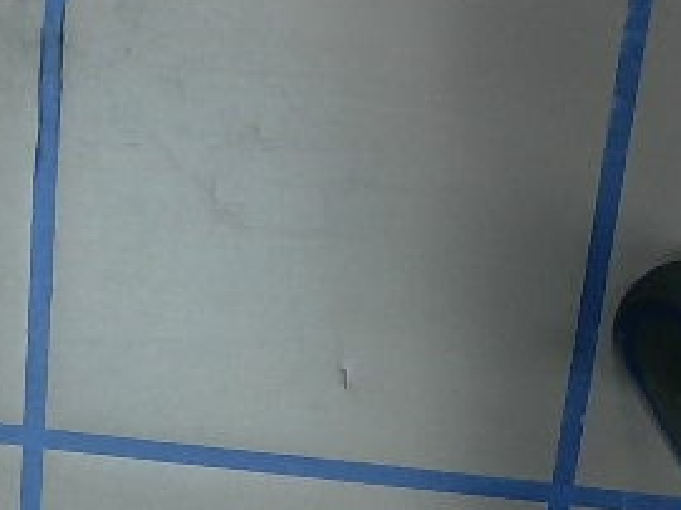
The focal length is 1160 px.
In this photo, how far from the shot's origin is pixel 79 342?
51.7 cm

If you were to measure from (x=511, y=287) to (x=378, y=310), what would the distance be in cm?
5.8

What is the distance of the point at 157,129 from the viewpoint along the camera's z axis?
49.1 centimetres

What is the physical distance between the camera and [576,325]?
0.515m

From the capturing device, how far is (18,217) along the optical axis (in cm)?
50.2

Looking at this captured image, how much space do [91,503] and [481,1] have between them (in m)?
0.286

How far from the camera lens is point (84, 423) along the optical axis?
0.528m

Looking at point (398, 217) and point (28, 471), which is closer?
point (398, 217)

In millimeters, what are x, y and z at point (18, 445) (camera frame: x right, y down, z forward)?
(-147, 87, 531)

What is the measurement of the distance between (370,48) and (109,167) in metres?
0.123

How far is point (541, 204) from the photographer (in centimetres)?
50.0

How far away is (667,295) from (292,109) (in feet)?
0.557

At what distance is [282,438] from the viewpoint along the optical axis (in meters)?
0.530

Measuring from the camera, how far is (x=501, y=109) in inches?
19.25

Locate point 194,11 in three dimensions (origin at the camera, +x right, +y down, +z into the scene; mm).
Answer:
(-61, -102, 477)

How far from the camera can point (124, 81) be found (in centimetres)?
48.6

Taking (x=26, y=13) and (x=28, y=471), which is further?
(x=28, y=471)

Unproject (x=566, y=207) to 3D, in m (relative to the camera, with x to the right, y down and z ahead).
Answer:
(0.096, -0.021, 0.501)

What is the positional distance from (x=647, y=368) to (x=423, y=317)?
0.329 feet

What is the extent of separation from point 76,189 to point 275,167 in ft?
0.285

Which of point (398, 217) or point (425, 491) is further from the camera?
point (425, 491)
